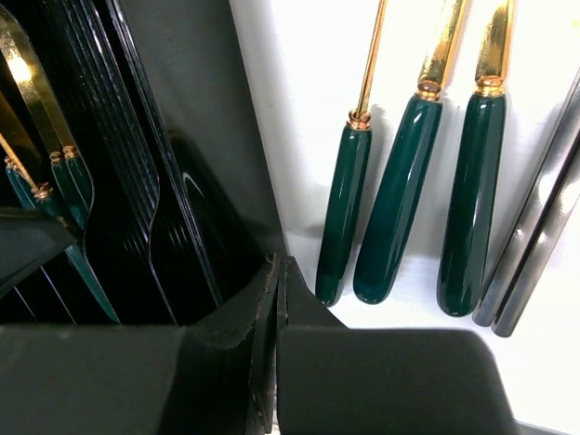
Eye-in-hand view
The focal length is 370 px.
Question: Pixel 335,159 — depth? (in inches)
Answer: ~5.4 inches

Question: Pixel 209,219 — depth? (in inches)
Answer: ~5.8 inches

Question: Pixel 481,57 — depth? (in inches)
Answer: ~3.9 inches

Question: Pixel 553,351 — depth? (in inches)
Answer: ~5.5 inches

